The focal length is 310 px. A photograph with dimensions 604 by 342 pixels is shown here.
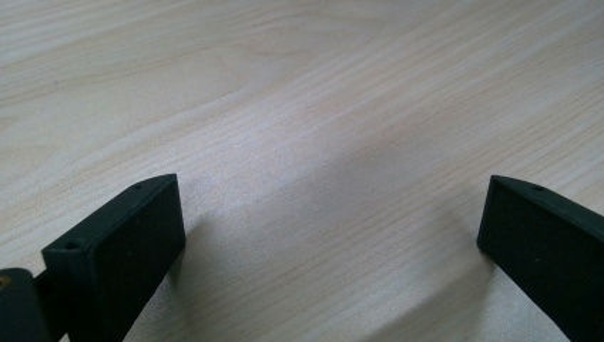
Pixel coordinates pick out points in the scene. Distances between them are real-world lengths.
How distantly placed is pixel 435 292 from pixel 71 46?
0.191 m

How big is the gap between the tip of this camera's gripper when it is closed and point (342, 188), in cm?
0.6

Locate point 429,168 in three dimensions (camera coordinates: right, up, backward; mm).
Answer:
(49, 1, -119)

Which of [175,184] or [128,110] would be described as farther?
[128,110]

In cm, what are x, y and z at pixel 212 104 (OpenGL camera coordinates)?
(-3.8, 2.9, -13.3)

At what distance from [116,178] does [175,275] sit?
0.150 ft

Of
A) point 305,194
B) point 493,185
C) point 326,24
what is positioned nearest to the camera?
point 493,185

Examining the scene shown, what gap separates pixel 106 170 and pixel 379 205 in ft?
0.341

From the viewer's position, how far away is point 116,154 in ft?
0.398

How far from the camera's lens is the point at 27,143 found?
0.124m

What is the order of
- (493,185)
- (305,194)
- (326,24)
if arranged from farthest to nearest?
1. (326,24)
2. (305,194)
3. (493,185)

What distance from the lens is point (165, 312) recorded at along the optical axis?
3.73 inches

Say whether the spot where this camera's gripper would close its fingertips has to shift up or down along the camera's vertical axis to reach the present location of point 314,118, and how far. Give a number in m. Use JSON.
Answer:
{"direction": "up", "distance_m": 0.029}

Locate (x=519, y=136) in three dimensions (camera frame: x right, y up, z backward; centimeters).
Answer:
(8.9, 1.4, -12.6)

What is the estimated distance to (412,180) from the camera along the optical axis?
0.116 meters

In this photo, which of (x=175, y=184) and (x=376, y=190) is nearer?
(x=175, y=184)

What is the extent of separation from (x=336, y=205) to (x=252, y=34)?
9.8 cm

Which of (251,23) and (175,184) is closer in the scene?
(175,184)

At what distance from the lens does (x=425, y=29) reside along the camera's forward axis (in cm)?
15.6

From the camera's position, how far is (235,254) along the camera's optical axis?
10.3 cm

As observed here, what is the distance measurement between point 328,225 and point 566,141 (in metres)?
0.105

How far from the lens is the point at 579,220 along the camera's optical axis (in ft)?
0.206

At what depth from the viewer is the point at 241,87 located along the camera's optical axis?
0.138 m

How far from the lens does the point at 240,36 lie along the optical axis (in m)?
0.153

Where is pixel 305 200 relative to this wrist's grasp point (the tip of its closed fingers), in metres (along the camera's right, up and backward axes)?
(-0.008, -0.003, 0.001)

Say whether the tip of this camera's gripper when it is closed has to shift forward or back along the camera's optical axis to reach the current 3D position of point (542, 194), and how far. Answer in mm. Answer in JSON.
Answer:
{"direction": "back", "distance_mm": 39}

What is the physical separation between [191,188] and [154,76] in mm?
62
